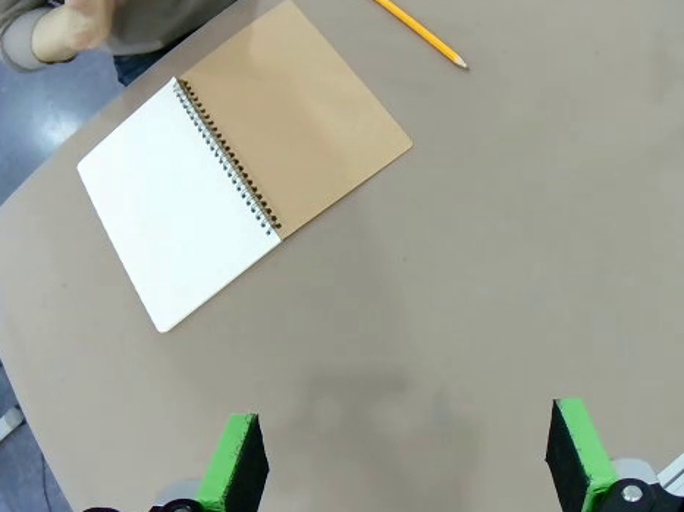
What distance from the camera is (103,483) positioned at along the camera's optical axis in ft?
1.511

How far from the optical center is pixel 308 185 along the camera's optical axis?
1.498 ft

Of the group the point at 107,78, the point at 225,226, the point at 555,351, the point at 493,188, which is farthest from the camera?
the point at 107,78

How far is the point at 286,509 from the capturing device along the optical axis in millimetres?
419

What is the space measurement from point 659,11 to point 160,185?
0.516 metres

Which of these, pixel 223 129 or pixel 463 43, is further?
pixel 223 129

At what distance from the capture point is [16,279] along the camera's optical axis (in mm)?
518

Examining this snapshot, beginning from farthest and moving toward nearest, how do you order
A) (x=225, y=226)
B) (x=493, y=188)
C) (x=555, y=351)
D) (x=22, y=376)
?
1. (x=22, y=376)
2. (x=225, y=226)
3. (x=493, y=188)
4. (x=555, y=351)

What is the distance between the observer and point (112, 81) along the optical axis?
1569mm

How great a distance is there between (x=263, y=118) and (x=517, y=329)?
0.291 meters

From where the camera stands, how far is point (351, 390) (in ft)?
1.388

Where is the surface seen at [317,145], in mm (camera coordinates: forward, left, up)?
(461, 22, 97)

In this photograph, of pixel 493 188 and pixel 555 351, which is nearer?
pixel 555 351

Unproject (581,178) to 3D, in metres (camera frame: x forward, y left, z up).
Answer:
(0.408, -0.199, 0.064)

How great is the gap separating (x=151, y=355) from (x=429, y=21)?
15.93 inches

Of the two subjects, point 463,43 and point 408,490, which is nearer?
point 408,490

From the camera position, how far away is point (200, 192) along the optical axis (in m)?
0.475

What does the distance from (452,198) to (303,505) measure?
288 mm

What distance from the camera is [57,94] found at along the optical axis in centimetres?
162.4

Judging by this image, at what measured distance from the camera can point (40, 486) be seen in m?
1.463

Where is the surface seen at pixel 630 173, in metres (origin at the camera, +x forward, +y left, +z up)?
(0.398, -0.243, 0.069)

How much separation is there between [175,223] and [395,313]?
21.8 cm

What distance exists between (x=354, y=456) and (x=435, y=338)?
0.388 feet
